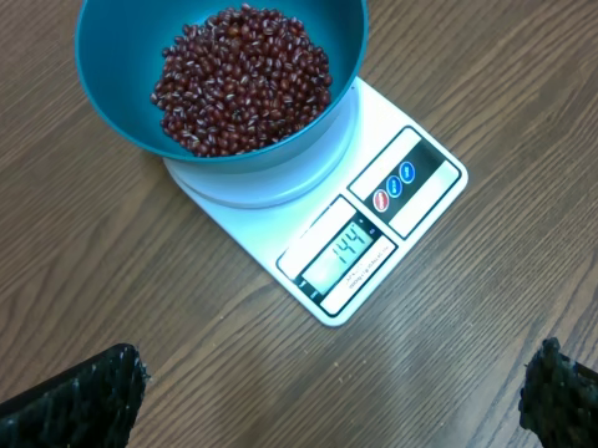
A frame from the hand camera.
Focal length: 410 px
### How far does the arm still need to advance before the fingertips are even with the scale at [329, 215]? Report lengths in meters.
0.19 meters

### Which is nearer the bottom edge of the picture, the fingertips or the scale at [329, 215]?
the fingertips

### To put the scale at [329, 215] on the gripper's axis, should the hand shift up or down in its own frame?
down

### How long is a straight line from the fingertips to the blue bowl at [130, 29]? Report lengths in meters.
0.27 meters

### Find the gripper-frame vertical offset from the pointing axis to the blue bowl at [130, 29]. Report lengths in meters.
up: 0.07 meters

